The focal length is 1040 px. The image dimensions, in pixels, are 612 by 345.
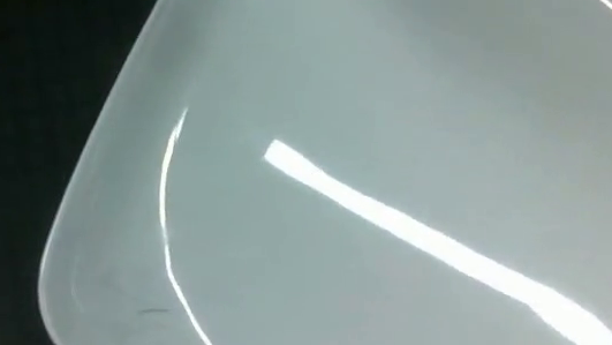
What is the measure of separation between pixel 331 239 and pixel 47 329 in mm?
110

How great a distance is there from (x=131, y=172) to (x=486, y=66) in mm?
141

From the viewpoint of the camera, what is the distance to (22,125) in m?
0.39

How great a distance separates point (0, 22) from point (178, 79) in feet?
0.24

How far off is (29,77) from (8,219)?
2.20 inches

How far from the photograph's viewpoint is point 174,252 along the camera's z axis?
388 mm

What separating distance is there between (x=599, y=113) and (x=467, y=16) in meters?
0.06

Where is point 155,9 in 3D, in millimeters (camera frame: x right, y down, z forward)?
(-57, -62, 396)

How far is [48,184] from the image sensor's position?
1.283 ft

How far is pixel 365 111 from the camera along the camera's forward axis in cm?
40.4

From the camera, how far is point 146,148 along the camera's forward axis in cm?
39.2

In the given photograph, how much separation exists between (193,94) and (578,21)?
14.9cm

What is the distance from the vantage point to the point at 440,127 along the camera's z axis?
1.333 ft

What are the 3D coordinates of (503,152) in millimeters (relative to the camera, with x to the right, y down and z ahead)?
(73, -7, 407)

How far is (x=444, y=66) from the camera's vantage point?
41.0 cm

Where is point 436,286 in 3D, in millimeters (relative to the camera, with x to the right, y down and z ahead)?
(48, 42, 395)

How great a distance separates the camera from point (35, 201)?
0.39 metres

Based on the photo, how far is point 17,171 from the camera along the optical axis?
0.39m
